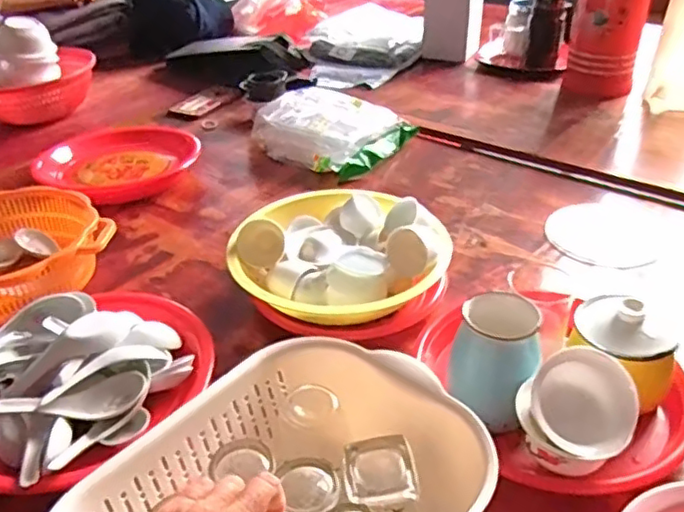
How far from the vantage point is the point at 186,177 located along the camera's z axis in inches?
39.98

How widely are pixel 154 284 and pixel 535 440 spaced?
1.651 feet

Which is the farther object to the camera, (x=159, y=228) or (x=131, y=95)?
(x=131, y=95)

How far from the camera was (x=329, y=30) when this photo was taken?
1497 millimetres

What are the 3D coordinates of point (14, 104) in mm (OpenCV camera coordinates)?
(-636, -294, 1222)

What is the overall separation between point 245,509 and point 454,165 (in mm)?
769

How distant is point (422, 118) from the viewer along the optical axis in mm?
1151

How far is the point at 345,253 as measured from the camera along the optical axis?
71.3 centimetres

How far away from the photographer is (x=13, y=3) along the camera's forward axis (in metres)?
1.51

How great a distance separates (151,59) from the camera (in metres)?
1.55

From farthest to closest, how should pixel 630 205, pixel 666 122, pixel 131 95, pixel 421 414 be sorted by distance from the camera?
1. pixel 131 95
2. pixel 666 122
3. pixel 630 205
4. pixel 421 414

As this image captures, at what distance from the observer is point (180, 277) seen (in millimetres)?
813

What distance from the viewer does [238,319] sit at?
747mm

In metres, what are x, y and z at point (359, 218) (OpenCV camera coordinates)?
(0.022, -0.046, 0.777)

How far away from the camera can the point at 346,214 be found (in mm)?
786

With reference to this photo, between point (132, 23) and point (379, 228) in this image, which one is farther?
point (132, 23)

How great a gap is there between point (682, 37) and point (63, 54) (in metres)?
1.20

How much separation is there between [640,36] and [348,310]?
35.37 inches

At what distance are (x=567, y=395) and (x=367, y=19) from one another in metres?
1.26

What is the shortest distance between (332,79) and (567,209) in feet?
2.20

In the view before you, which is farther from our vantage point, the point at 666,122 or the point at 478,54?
the point at 478,54

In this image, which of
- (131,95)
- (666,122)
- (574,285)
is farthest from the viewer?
(131,95)

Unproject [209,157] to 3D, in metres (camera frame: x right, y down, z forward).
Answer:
(-0.240, -0.179, 1.141)
